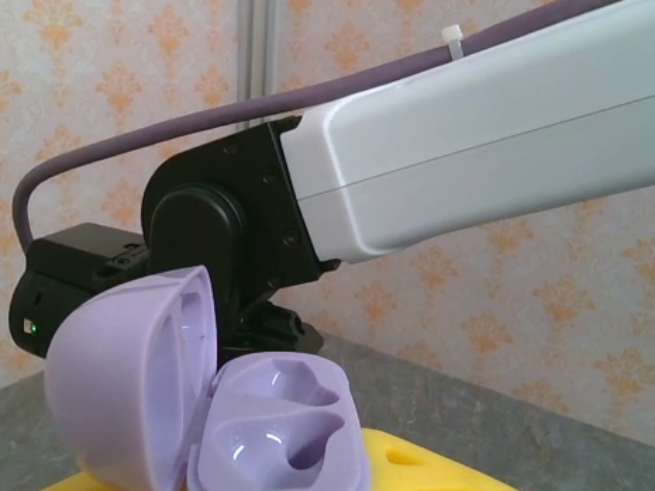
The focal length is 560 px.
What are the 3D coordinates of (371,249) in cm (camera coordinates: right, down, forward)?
(1.4, 0.1, 18.8)

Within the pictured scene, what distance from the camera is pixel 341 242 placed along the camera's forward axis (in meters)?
0.188

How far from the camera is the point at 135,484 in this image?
0.055m

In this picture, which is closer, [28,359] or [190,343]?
[190,343]

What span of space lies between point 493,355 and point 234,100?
0.451m

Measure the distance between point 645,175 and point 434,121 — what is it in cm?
6.1

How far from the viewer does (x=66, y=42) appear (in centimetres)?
50.4

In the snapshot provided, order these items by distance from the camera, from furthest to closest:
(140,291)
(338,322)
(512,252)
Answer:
1. (338,322)
2. (512,252)
3. (140,291)

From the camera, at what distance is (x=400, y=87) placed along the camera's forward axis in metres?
0.181

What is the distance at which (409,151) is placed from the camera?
0.585 feet

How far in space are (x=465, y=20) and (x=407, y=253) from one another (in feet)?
0.868

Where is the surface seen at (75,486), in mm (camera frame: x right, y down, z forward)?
(-32, 30, 66)

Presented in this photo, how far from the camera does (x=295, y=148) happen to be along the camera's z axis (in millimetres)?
184

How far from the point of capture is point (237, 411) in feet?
0.227

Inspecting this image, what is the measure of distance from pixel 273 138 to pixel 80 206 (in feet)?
1.450

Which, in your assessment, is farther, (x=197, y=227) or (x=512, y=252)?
(x=512, y=252)

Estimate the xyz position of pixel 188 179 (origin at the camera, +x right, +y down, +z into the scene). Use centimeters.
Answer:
(-5.0, -2.4, 19.4)

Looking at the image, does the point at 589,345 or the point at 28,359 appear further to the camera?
the point at 589,345

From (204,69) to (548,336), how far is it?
1.645ft

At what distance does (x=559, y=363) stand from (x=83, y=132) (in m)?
0.559

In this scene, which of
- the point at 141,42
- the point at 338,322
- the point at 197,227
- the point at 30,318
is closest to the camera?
the point at 197,227

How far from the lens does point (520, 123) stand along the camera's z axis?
170 millimetres

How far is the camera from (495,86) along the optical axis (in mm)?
170
